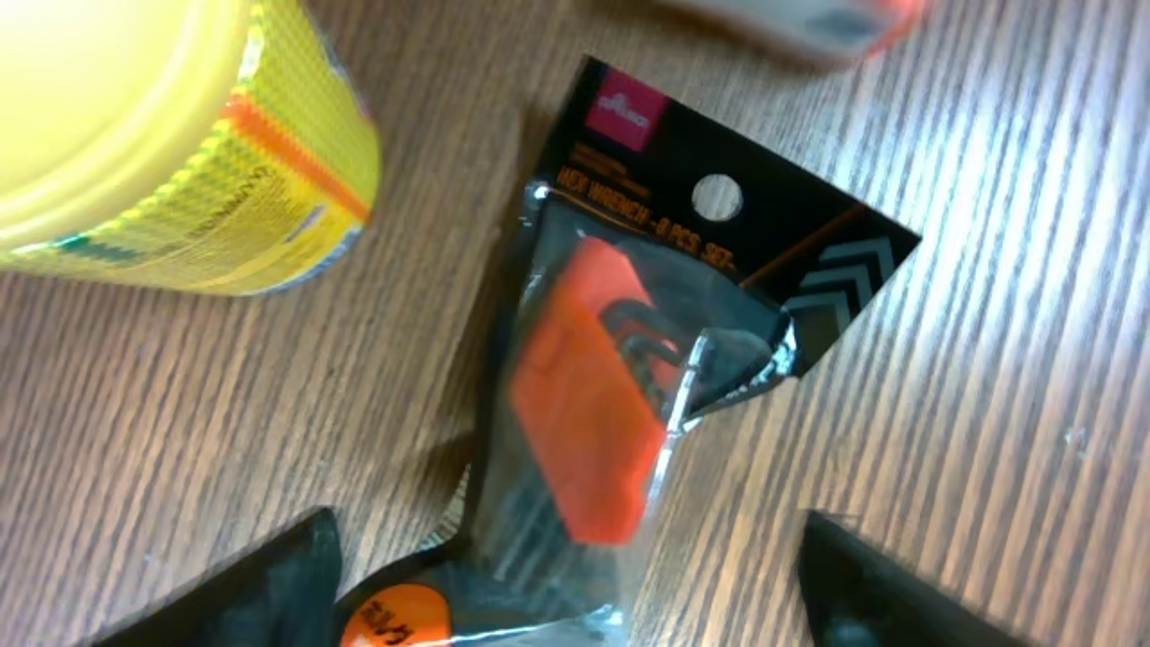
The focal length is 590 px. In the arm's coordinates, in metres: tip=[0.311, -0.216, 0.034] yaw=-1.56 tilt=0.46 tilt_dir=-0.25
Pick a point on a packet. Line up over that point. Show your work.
Packet: at (676, 306)
Where the gripper would land: (557, 503)
Offset right in the picture ~ 0.024 m
Offset up in the picture ~ 0.039 m
Picture right, in the arm's axes = (cos(yaw), sin(yaw)) = (cos(-1.56), sin(-1.56)) = (0.011, -1.000)
Picture up, in the arm's axes = (-sin(yaw), cos(yaw)) = (1.000, 0.011)
Move = offset right * picture right + offset up * picture up = 0.024 * (0.011, -1.000) + 0.039 * (1.000, 0.011) = (0.039, -0.024) m
Goal = tip + move = (0.311, -0.216) + (0.039, -0.024) = (0.350, -0.240) m
Distance to move = sqrt(0.039**2 + (-0.024)**2) = 0.046 m
Lined up already (within 0.02 m)? 0.046 >= 0.02, so no
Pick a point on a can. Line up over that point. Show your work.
Can: at (189, 141)
Where the gripper would land: (557, 503)
Offset right in the picture ~ -0.047 m
Offset up in the picture ~ 0.056 m
Picture right, in the arm's axes = (cos(yaw), sin(yaw)) = (cos(-1.56), sin(-1.56)) = (0.011, -1.000)
Picture up, in the arm's axes = (-sin(yaw), cos(yaw)) = (1.000, 0.011)
Move = offset right * picture right + offset up * picture up = -0.047 * (0.011, -1.000) + 0.056 * (1.000, 0.011) = (0.055, 0.048) m
Goal = tip + move = (0.311, -0.216) + (0.055, 0.048) = (0.366, -0.168) m
Distance to move = sqrt(0.055**2 + 0.048**2) = 0.073 m
Lined up already (within 0.02 m)? 0.073 >= 0.02, so no
